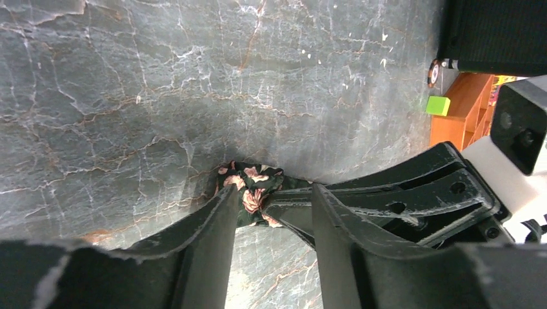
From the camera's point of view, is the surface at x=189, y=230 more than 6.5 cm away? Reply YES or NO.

YES

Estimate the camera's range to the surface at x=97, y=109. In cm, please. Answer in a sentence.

The distance between the lens and the surface at x=97, y=109 is 11.3 cm.

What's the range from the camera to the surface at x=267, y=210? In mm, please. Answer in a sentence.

From where the picture was taken, the surface at x=267, y=210 is about 179 mm away.

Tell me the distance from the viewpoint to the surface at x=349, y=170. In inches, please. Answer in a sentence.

Seen from the camera, the surface at x=349, y=170 lies at a depth of 11.3 in.

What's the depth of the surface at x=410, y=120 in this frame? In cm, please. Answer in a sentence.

The z-distance from the camera to the surface at x=410, y=120 is 38.3 cm.

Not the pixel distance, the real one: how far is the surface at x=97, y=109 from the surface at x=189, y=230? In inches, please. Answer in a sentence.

A straight line from the surface at x=97, y=109 to the surface at x=189, y=230 would be 2.7 in long.

